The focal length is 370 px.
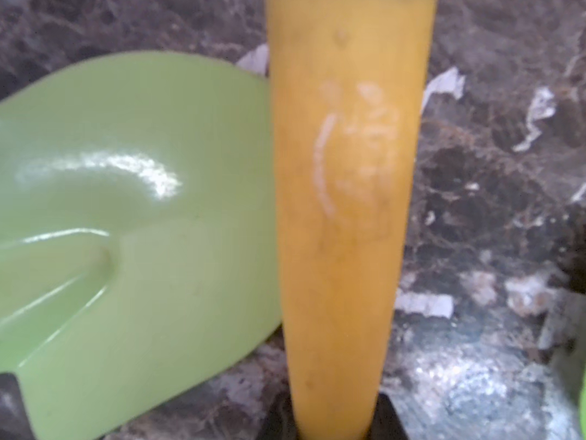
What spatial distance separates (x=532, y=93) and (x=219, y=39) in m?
0.076

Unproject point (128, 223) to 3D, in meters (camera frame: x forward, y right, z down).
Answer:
(0.092, -0.038, 0.000)

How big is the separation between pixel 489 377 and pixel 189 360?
8.0cm

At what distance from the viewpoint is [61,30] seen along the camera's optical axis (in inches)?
3.50

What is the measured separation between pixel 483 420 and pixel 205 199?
0.095 metres

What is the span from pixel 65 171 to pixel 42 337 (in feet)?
0.129

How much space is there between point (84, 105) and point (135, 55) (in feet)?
0.050

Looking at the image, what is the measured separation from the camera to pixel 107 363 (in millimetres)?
99

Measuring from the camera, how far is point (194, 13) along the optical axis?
0.280 ft

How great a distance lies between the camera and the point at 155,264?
0.309ft

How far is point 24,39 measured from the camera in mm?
90

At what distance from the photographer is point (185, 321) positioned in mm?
96

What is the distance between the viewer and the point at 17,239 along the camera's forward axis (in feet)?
0.309

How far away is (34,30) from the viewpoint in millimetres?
89

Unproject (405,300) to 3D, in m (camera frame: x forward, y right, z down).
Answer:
(0.095, 0.030, 0.020)

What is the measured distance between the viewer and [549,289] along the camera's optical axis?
0.091m

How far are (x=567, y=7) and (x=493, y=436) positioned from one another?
4.21 inches

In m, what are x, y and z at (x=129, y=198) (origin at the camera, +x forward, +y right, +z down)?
(0.091, -0.038, -0.005)
